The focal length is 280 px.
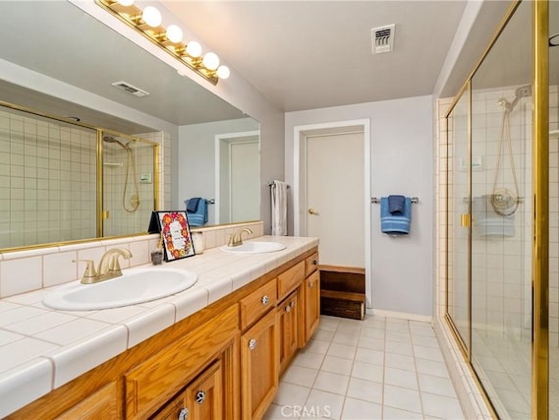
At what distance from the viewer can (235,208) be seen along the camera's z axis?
215 cm

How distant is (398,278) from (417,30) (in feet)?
6.72

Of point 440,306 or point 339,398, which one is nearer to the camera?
point 339,398

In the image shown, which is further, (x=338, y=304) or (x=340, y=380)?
(x=338, y=304)

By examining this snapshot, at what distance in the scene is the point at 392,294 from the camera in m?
2.71

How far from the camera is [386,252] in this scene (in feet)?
8.95

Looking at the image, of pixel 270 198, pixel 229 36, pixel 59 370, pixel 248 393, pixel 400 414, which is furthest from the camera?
pixel 270 198

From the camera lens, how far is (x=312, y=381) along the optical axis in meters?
1.73

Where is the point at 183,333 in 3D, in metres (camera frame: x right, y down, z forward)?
(-0.28, 0.36, 0.82)

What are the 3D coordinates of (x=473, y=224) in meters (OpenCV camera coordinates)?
(1.22, 0.09, 1.75)

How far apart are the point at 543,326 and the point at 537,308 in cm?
6

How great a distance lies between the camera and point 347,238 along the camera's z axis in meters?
3.11

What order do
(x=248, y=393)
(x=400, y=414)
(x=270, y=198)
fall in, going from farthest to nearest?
(x=270, y=198) → (x=400, y=414) → (x=248, y=393)

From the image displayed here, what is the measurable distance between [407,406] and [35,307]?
68.6 inches

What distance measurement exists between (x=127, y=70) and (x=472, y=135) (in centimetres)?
200

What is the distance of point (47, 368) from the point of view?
1.59 feet

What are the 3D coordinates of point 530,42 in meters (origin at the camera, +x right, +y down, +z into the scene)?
(0.91, -0.61, 1.01)

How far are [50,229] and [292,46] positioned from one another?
1655mm

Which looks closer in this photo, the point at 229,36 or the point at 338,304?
the point at 229,36

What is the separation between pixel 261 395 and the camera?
1.31 meters

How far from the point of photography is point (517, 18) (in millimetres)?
1094

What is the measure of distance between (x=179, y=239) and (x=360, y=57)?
5.57ft

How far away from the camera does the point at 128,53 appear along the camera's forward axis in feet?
4.23
